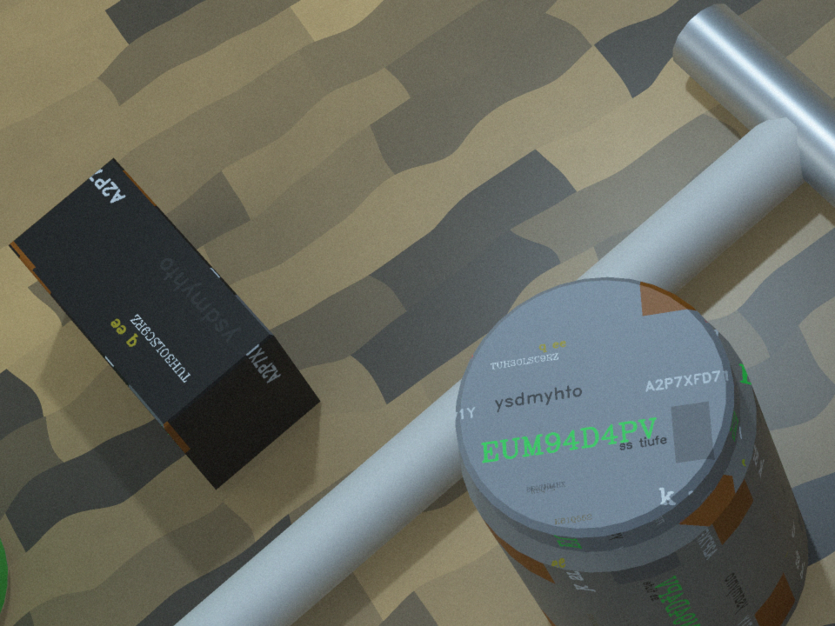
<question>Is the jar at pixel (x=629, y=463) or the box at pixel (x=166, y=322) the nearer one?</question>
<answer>Should be the jar.</answer>
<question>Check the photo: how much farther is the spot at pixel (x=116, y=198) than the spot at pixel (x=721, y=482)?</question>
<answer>The gap is 16.9cm.</answer>
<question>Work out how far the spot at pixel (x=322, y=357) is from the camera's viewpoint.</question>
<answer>About 99.6cm from the camera.</answer>
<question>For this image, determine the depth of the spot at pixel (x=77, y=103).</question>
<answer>The depth is 107.1cm.</answer>
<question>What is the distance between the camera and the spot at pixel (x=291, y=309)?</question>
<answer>That's 100.8cm.</answer>
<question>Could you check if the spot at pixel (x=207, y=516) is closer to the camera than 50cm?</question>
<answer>No.</answer>
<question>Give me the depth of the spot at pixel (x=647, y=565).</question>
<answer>Estimated at 81.2cm.</answer>
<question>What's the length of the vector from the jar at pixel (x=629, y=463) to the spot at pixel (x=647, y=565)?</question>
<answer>~3.1cm</answer>
